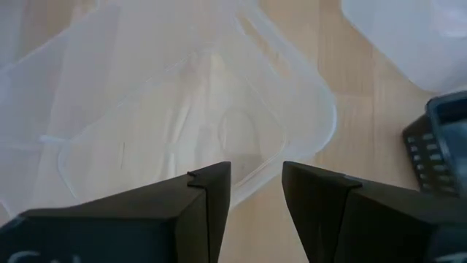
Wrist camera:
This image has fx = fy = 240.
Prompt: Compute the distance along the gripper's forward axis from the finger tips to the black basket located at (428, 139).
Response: Around 5.0 cm.

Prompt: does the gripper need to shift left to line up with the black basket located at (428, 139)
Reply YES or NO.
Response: NO.

